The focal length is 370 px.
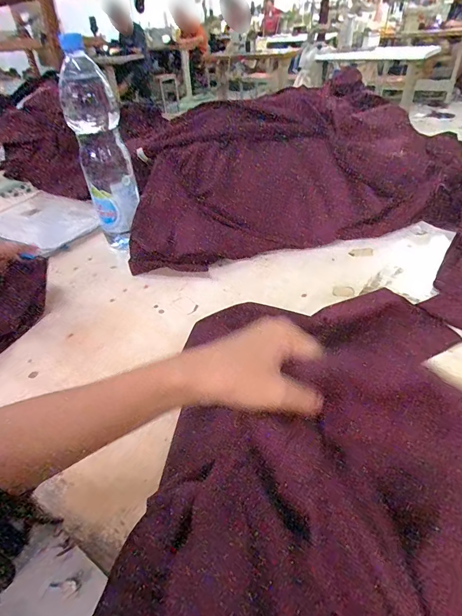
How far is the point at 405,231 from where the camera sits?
691mm

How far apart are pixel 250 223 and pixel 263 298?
6.16 inches

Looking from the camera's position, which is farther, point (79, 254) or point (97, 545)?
point (79, 254)

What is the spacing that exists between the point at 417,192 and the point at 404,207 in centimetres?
3.8

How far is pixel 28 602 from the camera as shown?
2.860 ft

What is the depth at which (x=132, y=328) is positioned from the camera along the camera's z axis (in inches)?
21.33

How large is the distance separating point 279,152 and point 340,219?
170 millimetres

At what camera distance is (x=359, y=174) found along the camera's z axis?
0.710 meters

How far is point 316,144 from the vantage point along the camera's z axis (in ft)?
2.296

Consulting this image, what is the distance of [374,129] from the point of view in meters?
0.719

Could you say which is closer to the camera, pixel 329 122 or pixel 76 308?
pixel 76 308

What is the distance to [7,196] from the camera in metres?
0.967

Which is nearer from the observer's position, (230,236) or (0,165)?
(230,236)

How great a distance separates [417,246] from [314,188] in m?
0.214

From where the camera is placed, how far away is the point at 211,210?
632 millimetres

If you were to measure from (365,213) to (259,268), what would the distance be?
25.3cm

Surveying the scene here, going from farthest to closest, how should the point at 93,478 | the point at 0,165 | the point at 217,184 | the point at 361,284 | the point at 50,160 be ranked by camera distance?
the point at 0,165 > the point at 50,160 > the point at 217,184 > the point at 361,284 > the point at 93,478

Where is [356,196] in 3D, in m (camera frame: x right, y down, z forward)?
(0.241, -0.215, 0.708)

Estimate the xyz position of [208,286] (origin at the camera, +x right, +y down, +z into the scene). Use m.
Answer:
(-0.037, -0.036, 0.607)

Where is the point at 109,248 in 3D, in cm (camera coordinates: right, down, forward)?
(-23.6, -11.6, 71.5)

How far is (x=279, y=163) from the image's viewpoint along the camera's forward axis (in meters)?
0.683

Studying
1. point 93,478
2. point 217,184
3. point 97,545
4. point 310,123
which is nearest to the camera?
point 97,545

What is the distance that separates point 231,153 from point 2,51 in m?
2.205
